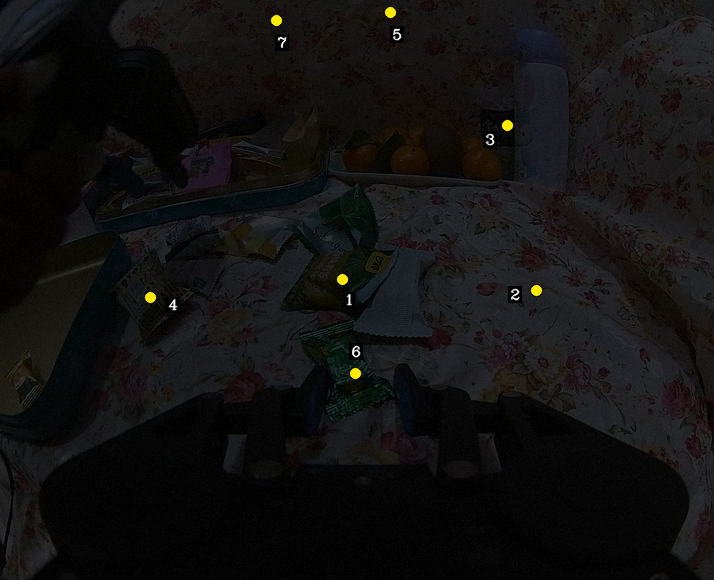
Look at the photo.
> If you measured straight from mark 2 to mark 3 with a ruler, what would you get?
23.6 centimeters
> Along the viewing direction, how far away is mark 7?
29.2 centimeters
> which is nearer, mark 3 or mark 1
Mark 1
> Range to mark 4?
19.6 centimeters
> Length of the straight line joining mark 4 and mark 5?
38.0 centimeters
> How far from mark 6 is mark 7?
40.6 centimeters
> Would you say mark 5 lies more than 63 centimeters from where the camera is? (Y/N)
N
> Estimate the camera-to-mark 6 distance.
14.3 centimeters
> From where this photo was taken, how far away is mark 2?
20.4 centimeters
